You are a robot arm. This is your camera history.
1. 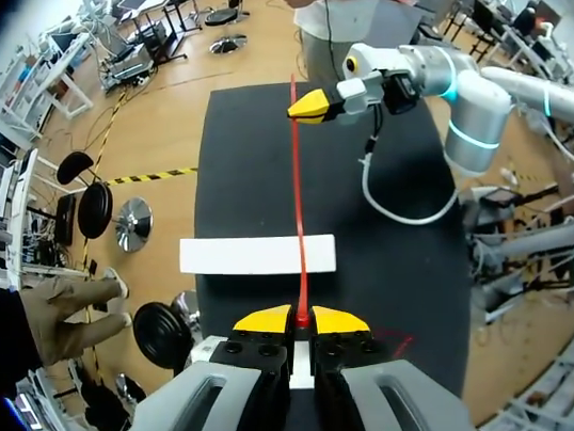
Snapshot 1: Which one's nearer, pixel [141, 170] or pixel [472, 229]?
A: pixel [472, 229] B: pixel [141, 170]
A

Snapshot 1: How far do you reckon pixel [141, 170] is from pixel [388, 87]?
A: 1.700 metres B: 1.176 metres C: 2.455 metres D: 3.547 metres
A

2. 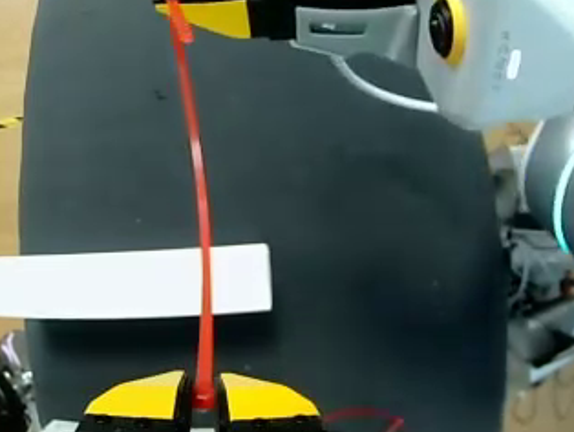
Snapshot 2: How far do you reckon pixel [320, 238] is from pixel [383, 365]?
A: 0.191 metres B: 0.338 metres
A

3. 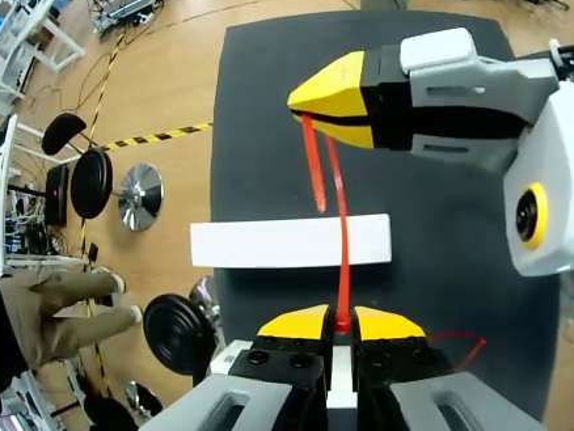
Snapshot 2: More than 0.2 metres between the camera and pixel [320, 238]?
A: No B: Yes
B

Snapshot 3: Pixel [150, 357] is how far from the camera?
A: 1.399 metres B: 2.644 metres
A

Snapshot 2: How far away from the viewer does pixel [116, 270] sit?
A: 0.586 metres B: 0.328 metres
B

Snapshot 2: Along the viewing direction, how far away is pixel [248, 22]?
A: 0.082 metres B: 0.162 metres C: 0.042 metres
B

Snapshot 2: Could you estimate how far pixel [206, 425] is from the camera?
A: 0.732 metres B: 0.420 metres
B

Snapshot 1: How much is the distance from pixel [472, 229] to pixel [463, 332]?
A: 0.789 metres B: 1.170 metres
A

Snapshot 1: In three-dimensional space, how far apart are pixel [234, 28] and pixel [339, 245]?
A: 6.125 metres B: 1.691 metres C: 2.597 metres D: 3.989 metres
C

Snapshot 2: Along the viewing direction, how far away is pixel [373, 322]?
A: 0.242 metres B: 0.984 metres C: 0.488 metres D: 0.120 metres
C

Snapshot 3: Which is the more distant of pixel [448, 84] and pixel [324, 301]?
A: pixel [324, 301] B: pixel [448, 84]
A

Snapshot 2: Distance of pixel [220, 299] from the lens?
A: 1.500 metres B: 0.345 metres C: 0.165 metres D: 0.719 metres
B

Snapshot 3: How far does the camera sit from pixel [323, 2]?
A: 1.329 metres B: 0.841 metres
A

